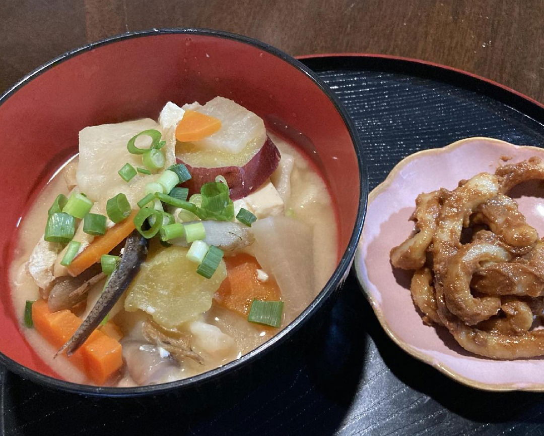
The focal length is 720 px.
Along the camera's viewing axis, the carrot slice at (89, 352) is 23.9cm out.
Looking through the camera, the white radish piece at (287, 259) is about 25.3cm away.
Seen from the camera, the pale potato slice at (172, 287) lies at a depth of 23.9cm.
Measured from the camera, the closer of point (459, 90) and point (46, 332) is point (46, 332).
